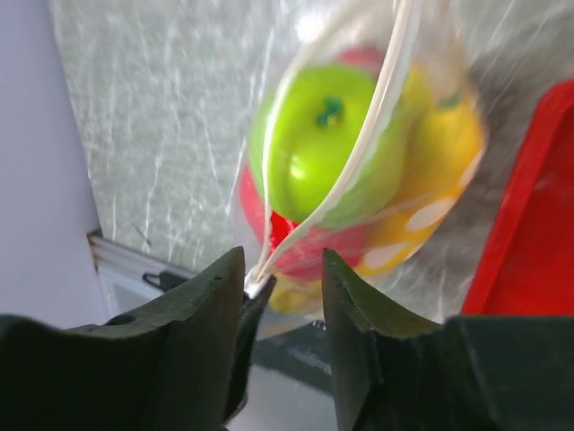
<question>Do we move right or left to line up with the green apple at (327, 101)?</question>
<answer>Right.</answer>
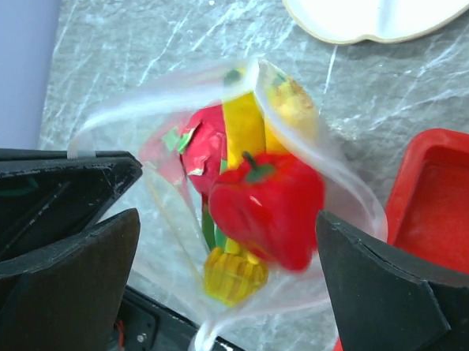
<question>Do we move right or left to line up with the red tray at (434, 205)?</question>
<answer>Right.</answer>
